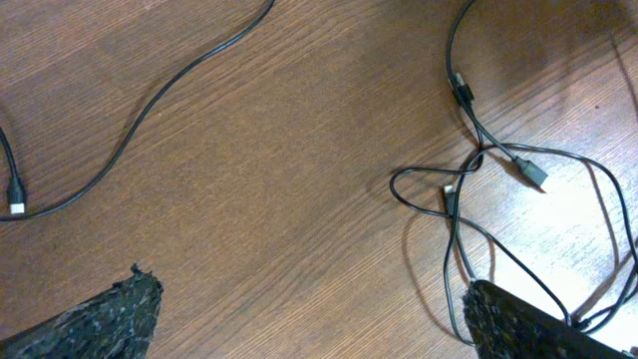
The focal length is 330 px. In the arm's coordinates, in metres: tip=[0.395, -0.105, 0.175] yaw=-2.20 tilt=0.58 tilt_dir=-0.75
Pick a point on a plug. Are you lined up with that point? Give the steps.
Plug: pixel (16, 193)
Going straight down, the gripper lands at: (300, 243)
Offset right in the image: about -0.225 m
Offset up in the image: about 0.038 m
Image right, in the arm's axes = (cos(yaw), sin(yaw)) = (cos(-2.20), sin(-2.20)) = (-0.589, -0.808)
Image up, in the arm's axes = (-sin(yaw), cos(yaw)) = (0.808, -0.589)
Move = offset right * image right + offset up * image up = -0.225 * (-0.589, -0.808) + 0.038 * (0.808, -0.589) = (0.163, 0.159) m
Target = tip + move = (0.395, -0.105) + (0.163, 0.159) = (0.558, 0.054) m
Distance to move = sqrt(0.163^2 + 0.159^2) = 0.228 m
Lined up (within 0.02 m)? 0.228 >= 0.02, so no
